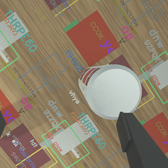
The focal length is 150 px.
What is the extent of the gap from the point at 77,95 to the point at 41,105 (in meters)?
0.069

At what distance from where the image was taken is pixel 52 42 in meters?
0.255

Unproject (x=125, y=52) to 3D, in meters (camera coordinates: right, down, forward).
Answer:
(0.075, -0.056, 0.270)

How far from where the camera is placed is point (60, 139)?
27.4cm

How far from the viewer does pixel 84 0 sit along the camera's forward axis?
25.3cm

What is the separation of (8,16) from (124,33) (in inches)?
8.05

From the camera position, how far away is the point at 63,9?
0.251 metres

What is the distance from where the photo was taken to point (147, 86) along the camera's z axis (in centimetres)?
28.0

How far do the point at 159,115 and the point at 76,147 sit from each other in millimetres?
170

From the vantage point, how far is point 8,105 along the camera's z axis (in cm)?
25.8

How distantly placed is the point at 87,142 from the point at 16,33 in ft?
0.783

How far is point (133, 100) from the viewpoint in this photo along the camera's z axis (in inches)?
5.46

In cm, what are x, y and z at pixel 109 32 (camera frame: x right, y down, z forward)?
(4.4, -9.2, 26.3)

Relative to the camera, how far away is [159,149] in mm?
80
